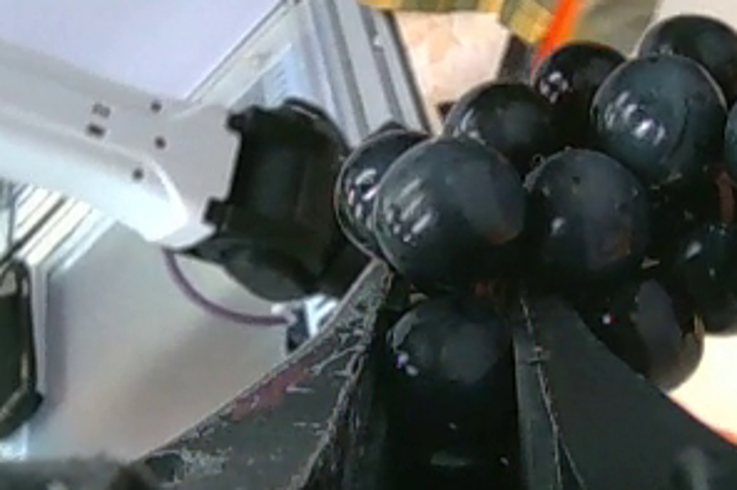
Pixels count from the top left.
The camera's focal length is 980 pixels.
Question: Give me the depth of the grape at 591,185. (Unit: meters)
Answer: 0.125 meters.

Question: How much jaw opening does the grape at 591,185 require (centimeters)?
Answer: 1.6 centimeters.

